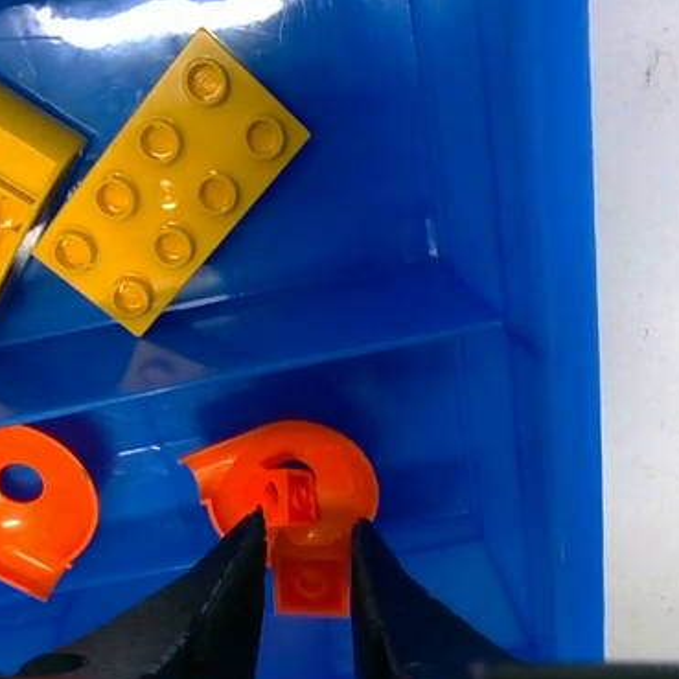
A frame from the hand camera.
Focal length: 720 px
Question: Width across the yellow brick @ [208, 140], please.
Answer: 3.1 cm

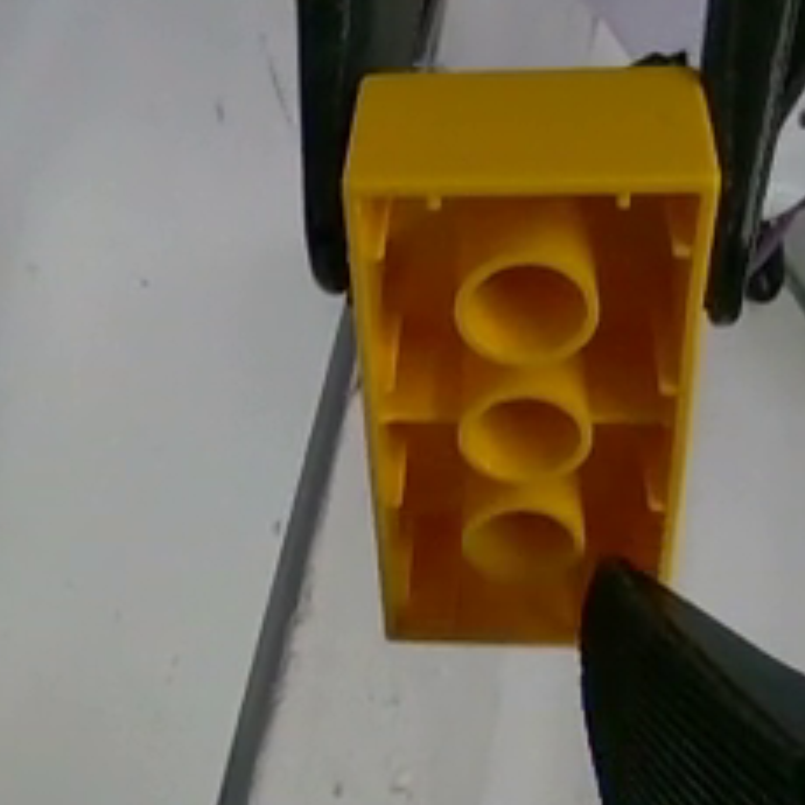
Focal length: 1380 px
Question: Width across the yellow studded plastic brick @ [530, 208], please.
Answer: 3.0 cm

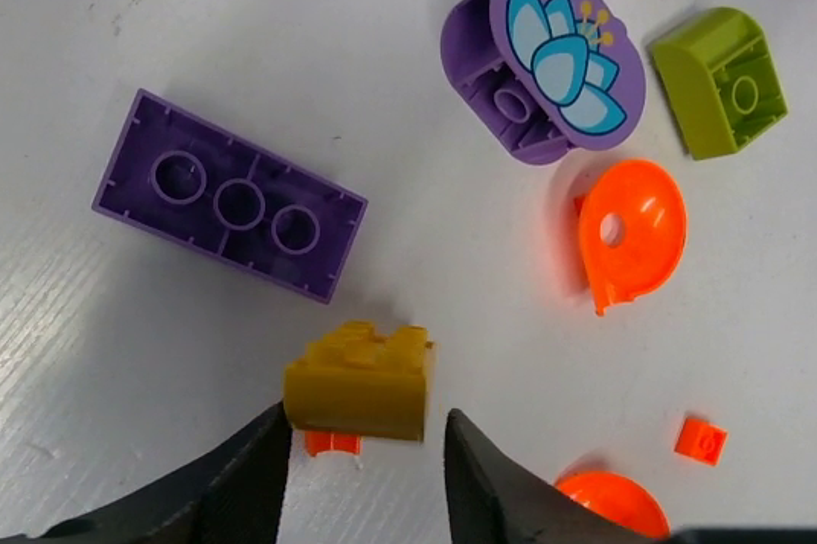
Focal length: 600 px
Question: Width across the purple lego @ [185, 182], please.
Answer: 3.1 cm

